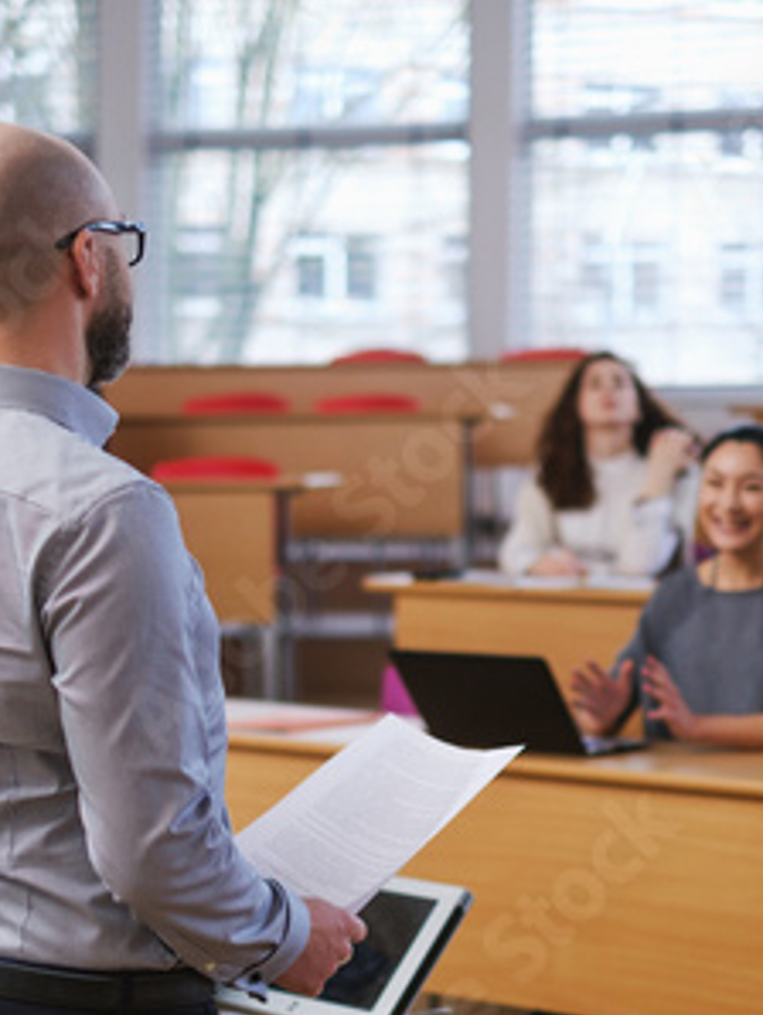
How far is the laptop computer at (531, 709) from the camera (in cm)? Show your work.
Endpoints: (390, 652), (641, 748)
True size ≈ 41.4 cm
Apparent size = √((641 − 390)² + (748 − 652)²) = 269 px
Focal length ≈ 1850 px
Distance = focal length × true size / apparent size = 1850 × 41.4 / 269 = 284.7 cm
